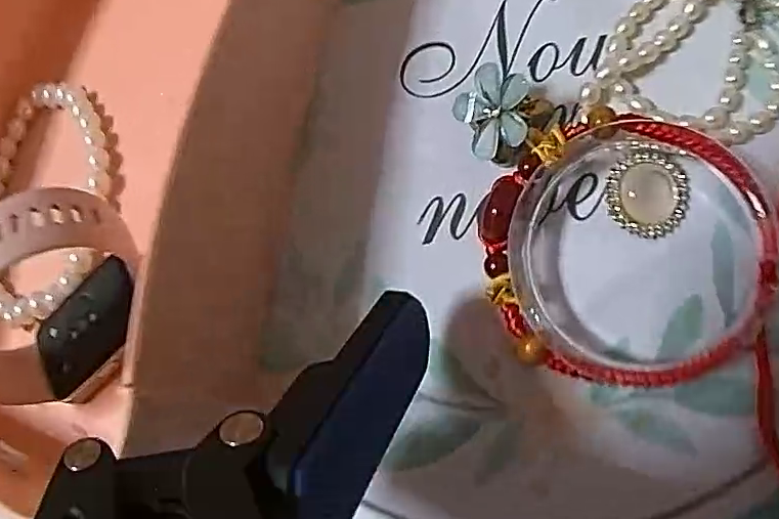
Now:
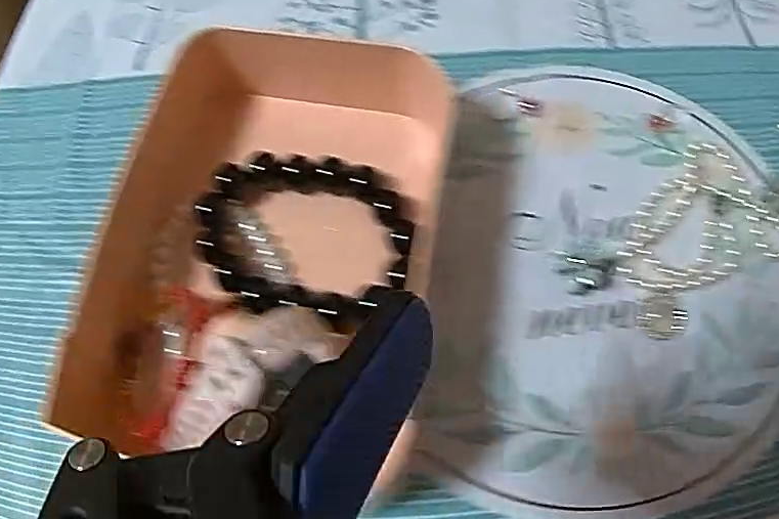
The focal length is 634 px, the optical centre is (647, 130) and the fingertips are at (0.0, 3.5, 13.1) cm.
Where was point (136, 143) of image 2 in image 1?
out of view
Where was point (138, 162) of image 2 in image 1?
out of view
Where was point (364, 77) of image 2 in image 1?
out of view
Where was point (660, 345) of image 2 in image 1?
[649, 247]
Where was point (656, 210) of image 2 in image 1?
[646, 24]
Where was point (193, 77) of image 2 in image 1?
out of view
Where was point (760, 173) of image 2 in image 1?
out of view
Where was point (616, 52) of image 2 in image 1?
out of view
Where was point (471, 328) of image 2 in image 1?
[337, 231]
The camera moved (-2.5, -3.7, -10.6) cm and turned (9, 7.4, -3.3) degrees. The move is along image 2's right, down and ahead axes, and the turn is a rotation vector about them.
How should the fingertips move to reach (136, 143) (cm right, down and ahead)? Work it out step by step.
Match in image 1: out of view, so can't triangulate
Estimated depth ≈ 18.4 cm
Right of the camera ≈ -19.6 cm
Down from the camera ≈ 0.5 cm
Offset = (right, down, depth) - fingertips = (-19.6, 0.5, 18.4) - (0.0, 3.5, 13.1) = (-19.6, -3.0, 5.3) cm
Between the fingers? no
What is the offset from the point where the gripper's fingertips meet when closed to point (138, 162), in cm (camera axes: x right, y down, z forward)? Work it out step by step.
Match in image 1: out of view, so can't triangulate
Estimated depth ≈ 18.4 cm
Right of the camera ≈ -19.5 cm
Down from the camera ≈ 1.2 cm
Offset = (right, down, depth) - fingertips = (-19.5, 1.2, 18.4) - (0.0, 3.5, 13.1) = (-19.5, -2.3, 5.3) cm
Between the fingers? no
